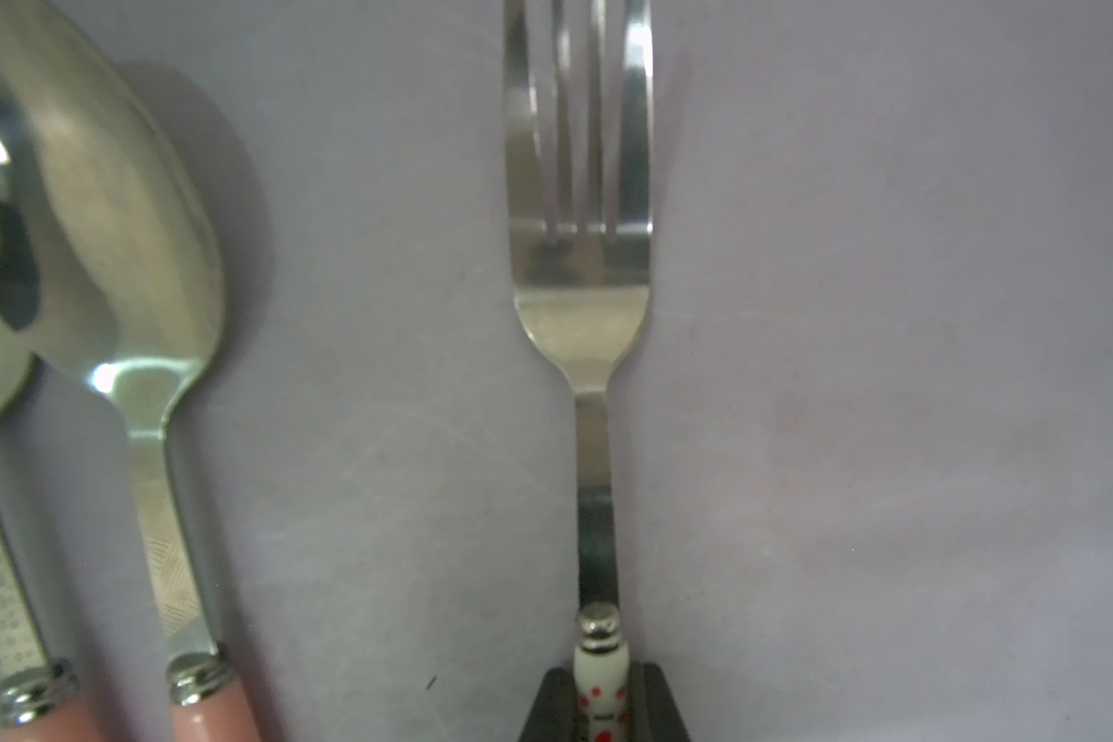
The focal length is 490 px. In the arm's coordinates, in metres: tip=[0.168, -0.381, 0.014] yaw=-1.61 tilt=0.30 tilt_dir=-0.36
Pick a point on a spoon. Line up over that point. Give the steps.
Spoon: pixel (104, 289)
Where the gripper would land: (604, 695)
Offset right in the picture ≈ -0.076 m
Offset up in the picture ≈ 0.073 m
Picture right, in the arm's axes = (cos(yaw), sin(yaw)) = (cos(-1.61), sin(-1.61)) = (-0.039, -0.999)
Picture up, in the arm's axes = (-sin(yaw), cos(yaw)) = (0.999, -0.039)
Move = offset right × picture right + offset up × picture up = -0.076 × (-0.039, -0.999) + 0.073 × (0.999, -0.039) = (0.076, 0.073) m
Goal = tip + move = (0.168, -0.381) + (0.076, 0.073) = (0.244, -0.308) m
Distance to move = √(0.076² + 0.073²) = 0.105 m
Lined up before moving (within 0.02 m)? 0.105 ≥ 0.02, so no
